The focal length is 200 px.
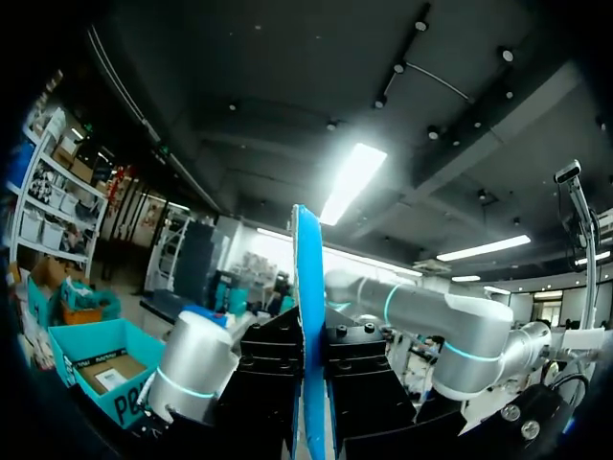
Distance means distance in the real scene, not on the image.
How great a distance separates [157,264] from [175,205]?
1411 mm

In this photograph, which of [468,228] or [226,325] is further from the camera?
[468,228]

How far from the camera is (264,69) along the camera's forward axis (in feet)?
4.836

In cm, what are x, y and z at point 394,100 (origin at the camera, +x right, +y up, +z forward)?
(76.7, 127.0, 147.6)

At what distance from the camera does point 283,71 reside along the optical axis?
1476 millimetres

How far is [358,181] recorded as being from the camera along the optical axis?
81.87 inches

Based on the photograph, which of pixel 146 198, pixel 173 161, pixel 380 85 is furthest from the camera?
pixel 146 198

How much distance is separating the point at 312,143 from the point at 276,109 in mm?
628

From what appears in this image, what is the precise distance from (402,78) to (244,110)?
6.088 ft

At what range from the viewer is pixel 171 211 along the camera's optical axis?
366.9 cm

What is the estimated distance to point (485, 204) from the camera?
2322 mm

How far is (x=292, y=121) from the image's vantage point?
212.8cm

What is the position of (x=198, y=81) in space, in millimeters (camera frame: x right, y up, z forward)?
(-1404, 1897, 1654)

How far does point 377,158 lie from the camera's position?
1.674 m

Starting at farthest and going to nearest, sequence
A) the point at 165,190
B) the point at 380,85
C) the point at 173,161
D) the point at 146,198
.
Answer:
the point at 165,190, the point at 146,198, the point at 173,161, the point at 380,85

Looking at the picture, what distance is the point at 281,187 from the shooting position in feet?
11.447

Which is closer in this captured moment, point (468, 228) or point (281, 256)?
point (468, 228)

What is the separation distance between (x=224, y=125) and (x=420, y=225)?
359.8 cm

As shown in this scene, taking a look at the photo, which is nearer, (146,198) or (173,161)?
(173,161)

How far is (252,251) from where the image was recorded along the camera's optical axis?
4540 mm

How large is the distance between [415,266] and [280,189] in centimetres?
362.2

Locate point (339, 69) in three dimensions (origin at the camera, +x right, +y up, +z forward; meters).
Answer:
(0.242, 1.479, 1.343)

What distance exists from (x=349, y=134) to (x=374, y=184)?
0.755 m
